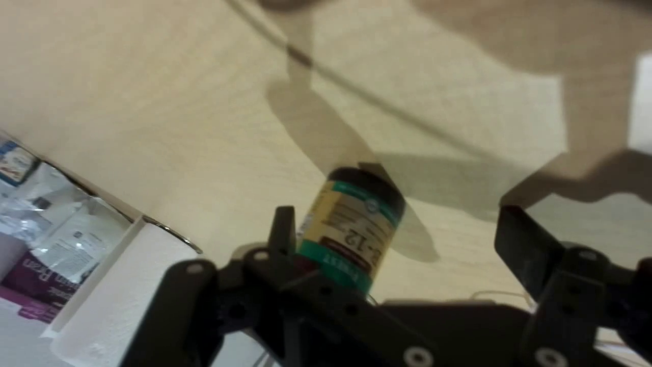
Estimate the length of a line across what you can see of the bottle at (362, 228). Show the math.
Actual size ≈ 4.3 cm
Edge pixels: (312, 204), (390, 242)
Apparent size = sqrt((390 - 312)^2 + (242 - 204)^2) = 87 px
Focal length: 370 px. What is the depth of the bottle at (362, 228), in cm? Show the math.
Distance = focal length * actual size / apparent size = 370 * 4.3 / 87 = 18.3 cm
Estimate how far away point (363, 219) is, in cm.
17.5
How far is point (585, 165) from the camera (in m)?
0.129
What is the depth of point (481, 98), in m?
0.127
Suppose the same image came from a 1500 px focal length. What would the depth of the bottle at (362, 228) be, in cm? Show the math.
Distance = focal length * actual size / apparent size = 1500 * 4.3 / 87 = 74.1 cm
